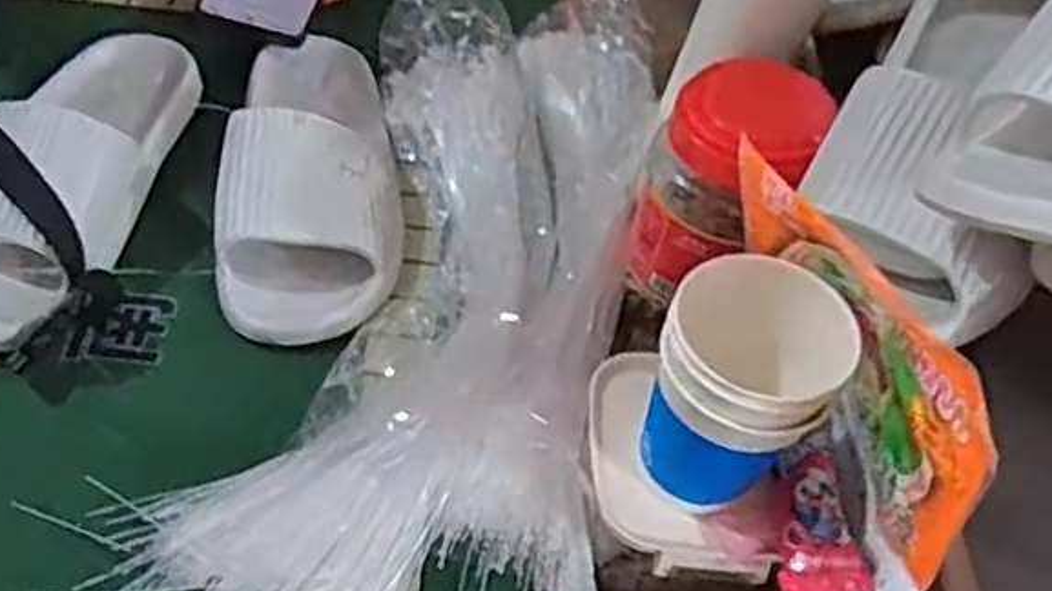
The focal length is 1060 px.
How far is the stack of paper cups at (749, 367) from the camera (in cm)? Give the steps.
Edge pixels: (722, 255), (722, 507)
Actual size ~ 10.4 cm
Apparent size = 507 - 255 = 252 px
Depth = focal length * actual size / apparent size = 1060 * 10.4 / 252 = 43.7 cm
